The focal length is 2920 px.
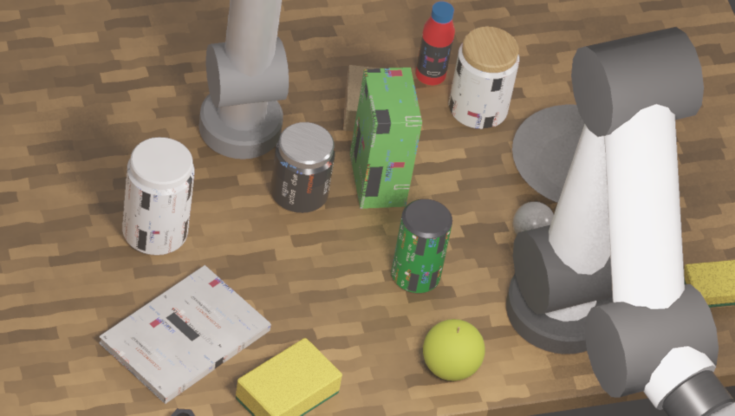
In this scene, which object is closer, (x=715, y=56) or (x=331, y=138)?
(x=331, y=138)

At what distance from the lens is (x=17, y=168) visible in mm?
3887

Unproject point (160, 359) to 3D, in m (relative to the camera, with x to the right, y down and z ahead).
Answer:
(-0.261, 0.191, 3.693)

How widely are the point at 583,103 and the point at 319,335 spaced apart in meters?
0.524

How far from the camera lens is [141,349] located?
3700mm

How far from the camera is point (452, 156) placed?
399.1 cm

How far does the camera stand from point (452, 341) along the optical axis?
145.40 inches

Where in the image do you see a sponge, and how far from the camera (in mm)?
(289,382), 3660 mm

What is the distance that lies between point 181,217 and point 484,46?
0.495 m

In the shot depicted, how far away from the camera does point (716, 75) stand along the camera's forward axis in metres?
4.147

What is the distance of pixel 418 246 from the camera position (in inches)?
147.71

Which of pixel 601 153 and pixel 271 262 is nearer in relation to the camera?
pixel 601 153

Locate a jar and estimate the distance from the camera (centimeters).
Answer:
(302, 167), 382.1 centimeters

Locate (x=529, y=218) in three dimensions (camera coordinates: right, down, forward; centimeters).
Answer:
(21.4, 1.4, 386.6)

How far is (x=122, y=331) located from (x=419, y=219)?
0.406 m

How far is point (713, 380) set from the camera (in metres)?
3.374

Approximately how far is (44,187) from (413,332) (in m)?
0.529

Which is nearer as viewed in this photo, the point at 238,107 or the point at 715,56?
the point at 238,107

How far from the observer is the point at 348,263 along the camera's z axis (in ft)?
12.622
